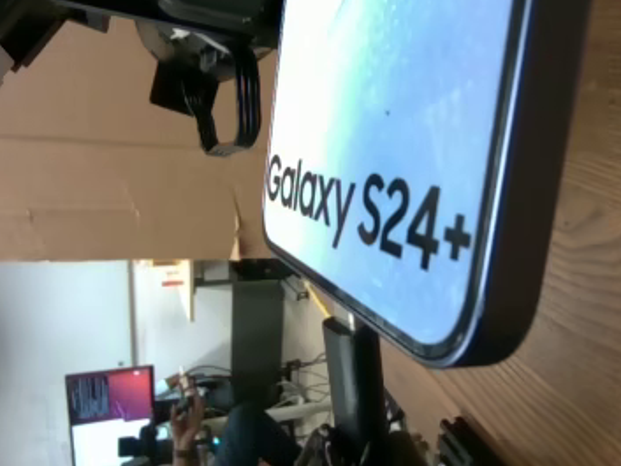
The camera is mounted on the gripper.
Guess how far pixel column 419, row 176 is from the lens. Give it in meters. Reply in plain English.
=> 0.06 m, roughly.
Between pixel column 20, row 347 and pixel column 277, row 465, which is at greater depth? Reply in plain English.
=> Pixel column 20, row 347.
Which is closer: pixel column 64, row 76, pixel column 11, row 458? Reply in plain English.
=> Pixel column 64, row 76.
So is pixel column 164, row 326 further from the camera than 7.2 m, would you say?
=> No
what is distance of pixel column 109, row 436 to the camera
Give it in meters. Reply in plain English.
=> About 2.82 m.
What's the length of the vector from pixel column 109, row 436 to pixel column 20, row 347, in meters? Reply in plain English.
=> Approximately 1.53 m.
